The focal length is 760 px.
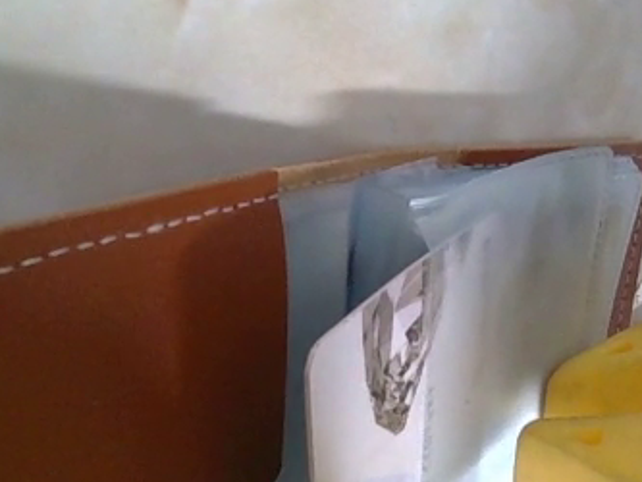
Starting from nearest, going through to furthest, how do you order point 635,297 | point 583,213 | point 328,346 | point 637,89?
point 328,346
point 583,213
point 637,89
point 635,297

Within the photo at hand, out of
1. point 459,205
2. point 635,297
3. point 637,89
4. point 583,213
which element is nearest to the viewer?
point 459,205

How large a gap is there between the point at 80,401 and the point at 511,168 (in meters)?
0.070

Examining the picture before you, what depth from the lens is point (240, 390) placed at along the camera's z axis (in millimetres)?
100

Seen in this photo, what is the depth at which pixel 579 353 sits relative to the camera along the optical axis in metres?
0.149

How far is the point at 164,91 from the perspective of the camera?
0.307ft

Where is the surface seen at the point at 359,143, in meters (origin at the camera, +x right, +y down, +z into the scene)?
(0.006, -0.014, 0.114)

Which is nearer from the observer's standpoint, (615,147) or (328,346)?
(328,346)

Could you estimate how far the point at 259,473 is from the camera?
105 millimetres

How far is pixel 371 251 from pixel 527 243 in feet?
0.098

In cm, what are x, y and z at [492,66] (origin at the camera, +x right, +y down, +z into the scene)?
(2.8, -2.8, 12.6)

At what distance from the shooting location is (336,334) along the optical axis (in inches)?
3.20

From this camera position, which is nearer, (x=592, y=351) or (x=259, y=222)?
(x=259, y=222)

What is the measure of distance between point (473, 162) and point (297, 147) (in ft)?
0.110

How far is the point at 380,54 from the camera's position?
112mm

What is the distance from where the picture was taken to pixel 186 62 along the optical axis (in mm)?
94

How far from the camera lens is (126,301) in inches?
3.43

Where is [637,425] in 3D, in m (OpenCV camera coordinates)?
(0.047, 0.027, 0.111)

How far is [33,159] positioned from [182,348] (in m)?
0.028

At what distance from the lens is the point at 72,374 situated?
8.4cm

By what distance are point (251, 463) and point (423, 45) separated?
0.066 m

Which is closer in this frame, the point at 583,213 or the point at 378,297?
the point at 378,297

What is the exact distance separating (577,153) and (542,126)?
1.5cm
